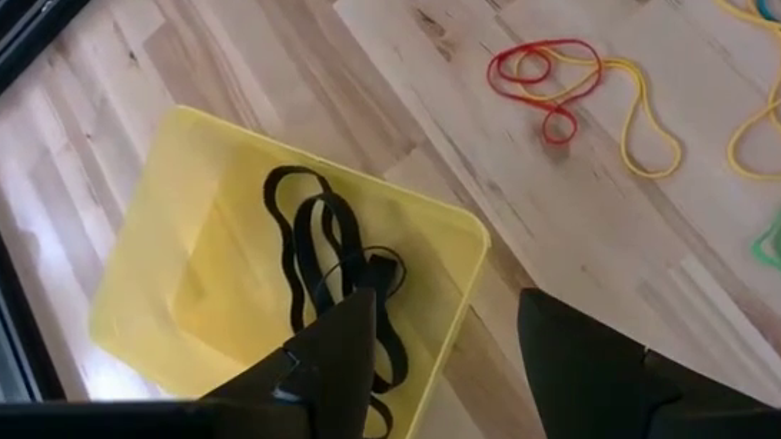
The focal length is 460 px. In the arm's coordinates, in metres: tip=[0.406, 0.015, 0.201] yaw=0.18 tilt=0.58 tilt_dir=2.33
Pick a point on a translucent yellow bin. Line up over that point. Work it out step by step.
Translucent yellow bin: at (192, 298)
Spot straight below the gripper: (537, 299)
Offset right in the image ≈ -0.280 m
Offset up in the image ≈ 0.000 m
Image right, in the arm's axes = (cos(yaw), sin(yaw)) = (cos(0.18), sin(0.18)) = (0.984, 0.179)
Image up, in the arm's axes = (-sin(yaw), cos(yaw)) = (-0.179, 0.984)
Move = offset right × image right + offset up × image up = -0.280 × (0.984, 0.179) + 0.000 × (-0.179, 0.984) = (-0.276, -0.050) m
Goal = tip + move = (0.406, 0.015) + (-0.276, -0.050) = (0.130, -0.035) m
Distance to move = √((-0.276)² + (-0.050)²) = 0.280 m
Lined up already (within 0.02 m)? 0.280 ≥ 0.02, so no
